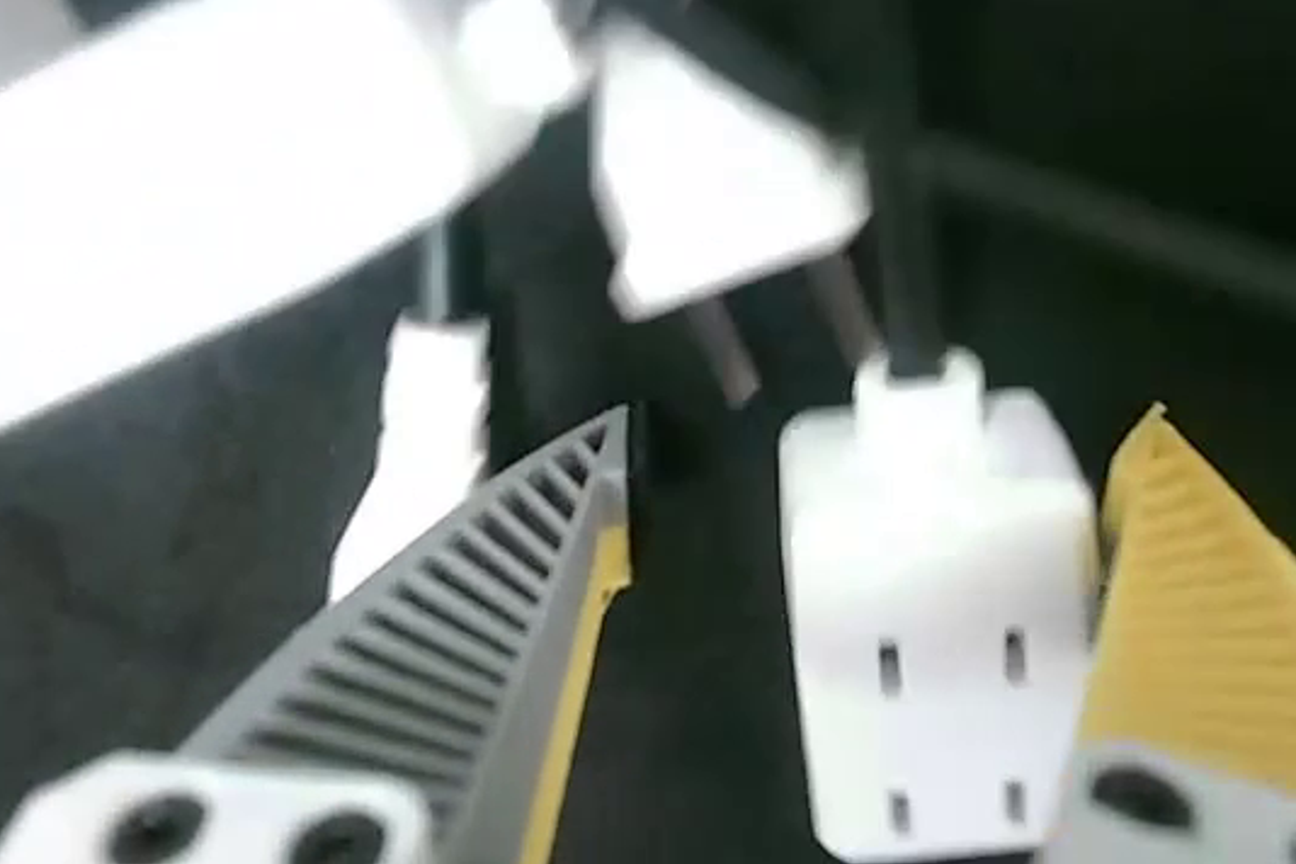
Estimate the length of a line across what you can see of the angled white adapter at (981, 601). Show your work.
Physical size ~ 2.8 cm
Edges: (790, 615), (1092, 594)
Apparent size = sqrt((1092 - 790)**2 + (615 - 594)**2) = 303 px
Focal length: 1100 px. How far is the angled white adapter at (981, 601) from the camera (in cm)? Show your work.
Depth = focal length * physical size / apparent size = 1100 * 2.8 / 303 = 10.2 cm
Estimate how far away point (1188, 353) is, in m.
0.112
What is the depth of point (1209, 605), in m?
0.087
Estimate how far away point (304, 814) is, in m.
0.070
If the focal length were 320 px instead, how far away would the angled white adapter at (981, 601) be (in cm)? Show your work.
Depth = focal length * physical size / apparent size = 320 * 2.8 / 303 = 3.0 cm
